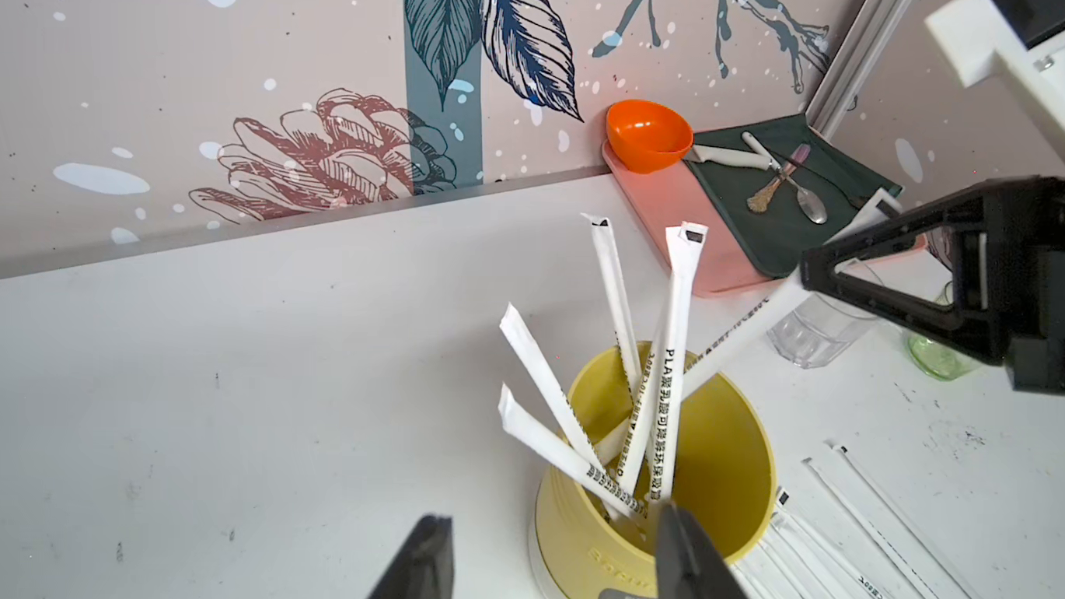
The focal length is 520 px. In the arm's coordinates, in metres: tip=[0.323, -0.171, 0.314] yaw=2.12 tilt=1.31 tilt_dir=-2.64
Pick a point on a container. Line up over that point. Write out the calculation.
Container: at (599, 567)
Spot straight below the gripper: below the image
Gap right in the image: about 0.053 m
Gap up in the image: about 0.053 m
Image right, in the arm's axes = (cos(yaw), sin(yaw)) = (cos(2.12), sin(2.12)) = (-0.522, 0.853)
Image up, in the arm's axes = (-sin(yaw), cos(yaw)) = (-0.853, -0.522)
Move = gap right * image right + gap up * image up = 0.053 * (-0.522, 0.853) + 0.053 * (-0.853, -0.522) = (-0.073, 0.018) m
Goal = tip + move = (0.323, -0.171) + (-0.073, 0.018) = (0.250, -0.153) m
Length of the move = sqrt((-0.073)^2 + 0.018^2) = 0.075 m
Already lined up (within 0.02 m)? 0.075 >= 0.02, so no
